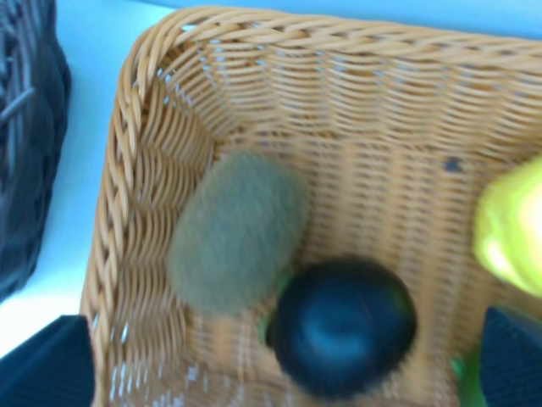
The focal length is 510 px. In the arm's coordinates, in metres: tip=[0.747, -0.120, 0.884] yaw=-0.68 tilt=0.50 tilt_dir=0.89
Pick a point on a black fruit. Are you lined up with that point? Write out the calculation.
Black fruit: pixel (343, 326)
Where the gripper would land: (282, 304)
Offset right in the picture ≈ 0.023 m
Offset up in the picture ≈ -0.008 m
Picture right, in the arm's axes = (cos(yaw), sin(yaw)) = (cos(-0.68), sin(-0.68)) = (0.778, -0.629)
Picture up, in the arm's axes = (-sin(yaw), cos(yaw)) = (0.629, 0.778)
Move = offset right * picture right + offset up * picture up = 0.023 * (0.778, -0.629) + (-0.008) * (0.629, 0.778) = (0.013, -0.021) m
Goal = tip + move = (0.747, -0.120) + (0.013, -0.021) = (0.760, -0.141) m
Length of the move = sqrt(0.013^2 + (-0.021)^2) = 0.025 m
Lined up (within 0.02 m)? 0.025 >= 0.02, so no
